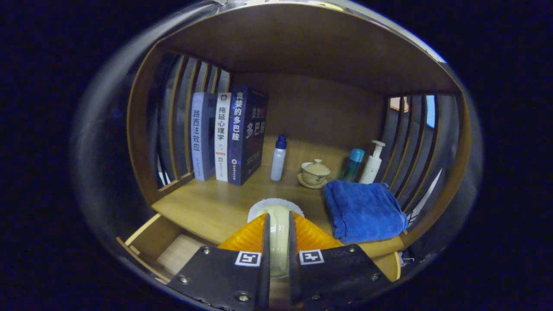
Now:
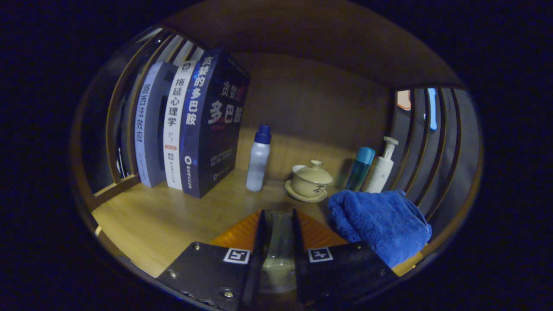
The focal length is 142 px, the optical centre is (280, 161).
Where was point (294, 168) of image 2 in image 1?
[303, 165]
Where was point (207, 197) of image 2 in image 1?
[244, 185]
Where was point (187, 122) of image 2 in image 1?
[233, 138]
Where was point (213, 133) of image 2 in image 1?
[248, 143]
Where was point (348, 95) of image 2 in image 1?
[345, 106]
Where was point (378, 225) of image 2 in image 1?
[351, 203]
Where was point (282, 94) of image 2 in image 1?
[294, 109]
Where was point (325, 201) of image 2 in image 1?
[324, 187]
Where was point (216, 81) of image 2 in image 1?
[248, 110]
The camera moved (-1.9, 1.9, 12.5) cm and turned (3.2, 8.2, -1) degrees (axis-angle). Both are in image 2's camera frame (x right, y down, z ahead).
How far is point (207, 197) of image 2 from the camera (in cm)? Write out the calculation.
Match in image 1: (244, 185)
Lens distortion: too large to triangulate
Estimated depth ≈ 21.1 cm
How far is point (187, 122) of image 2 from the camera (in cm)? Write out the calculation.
Match in image 1: (233, 138)
Lens distortion: too large to triangulate
Estimated depth ≈ 16.2 cm
